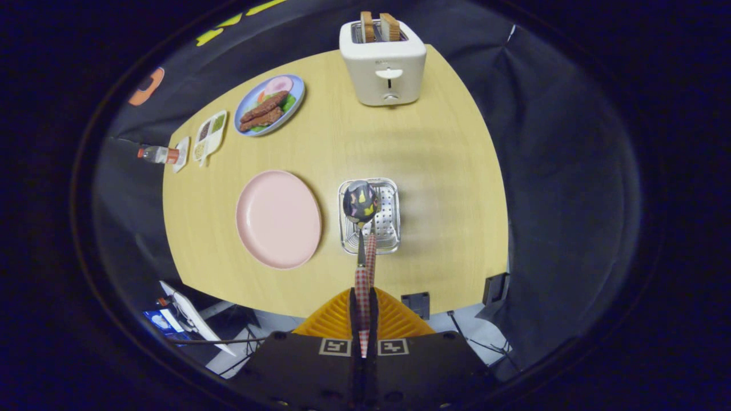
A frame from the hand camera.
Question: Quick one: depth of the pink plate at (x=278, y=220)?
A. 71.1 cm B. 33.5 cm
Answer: B

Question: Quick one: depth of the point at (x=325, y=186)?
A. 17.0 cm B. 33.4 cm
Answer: B

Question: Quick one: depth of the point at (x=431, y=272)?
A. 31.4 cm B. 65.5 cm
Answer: A

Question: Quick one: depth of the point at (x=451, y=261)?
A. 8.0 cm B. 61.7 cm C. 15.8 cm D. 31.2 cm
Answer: D

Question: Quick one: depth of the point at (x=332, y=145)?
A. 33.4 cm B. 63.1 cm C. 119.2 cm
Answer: A

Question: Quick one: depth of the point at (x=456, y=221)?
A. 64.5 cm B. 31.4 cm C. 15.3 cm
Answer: B

